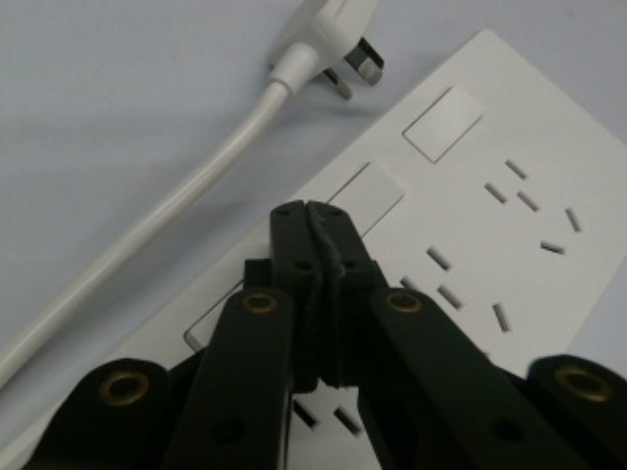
The picture puts the white moulded plug at [320, 40] at a depth of 13.5 cm.
Looking through the camera, the spot at [500, 235] is about 13.2 cm away.
Measured from the camera, the spot at [89, 69] is 14.4 cm away.
The spot at [326, 190] has a depth from the camera of 12.2 cm.
The direct distance between the white moulded plug at [320, 40] and the spot at [500, 235] works out to 8.2 cm.
The spot at [83, 36] lies at a distance from the spot at [453, 339] of about 16.0 cm.
The spot at [386, 394] appears at a camera distance of 7.0 cm.
